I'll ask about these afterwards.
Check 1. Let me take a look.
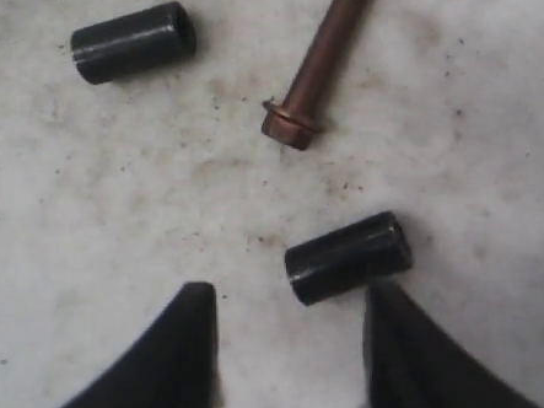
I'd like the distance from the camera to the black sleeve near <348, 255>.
around 17.1 centimetres
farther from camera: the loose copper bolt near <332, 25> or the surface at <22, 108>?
the surface at <22, 108>
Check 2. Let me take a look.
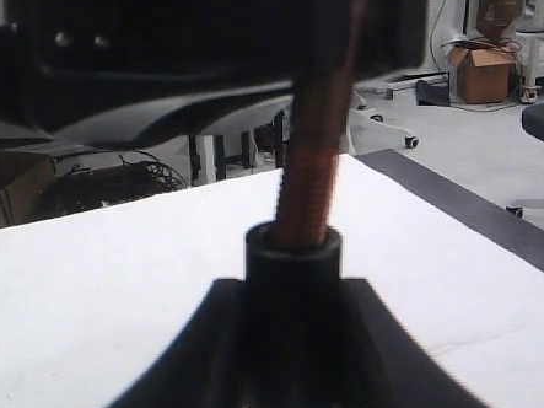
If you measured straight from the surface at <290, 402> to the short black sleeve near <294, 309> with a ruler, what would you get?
around 1.7 centimetres
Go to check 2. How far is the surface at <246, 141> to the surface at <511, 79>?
around 167.0 centimetres
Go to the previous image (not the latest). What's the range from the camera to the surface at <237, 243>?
around 19.3 centimetres
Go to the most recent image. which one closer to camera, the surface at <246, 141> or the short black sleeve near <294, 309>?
the short black sleeve near <294, 309>
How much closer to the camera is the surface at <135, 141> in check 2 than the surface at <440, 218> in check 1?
4.0 centimetres
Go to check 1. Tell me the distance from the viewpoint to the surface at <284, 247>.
around 19.0 centimetres
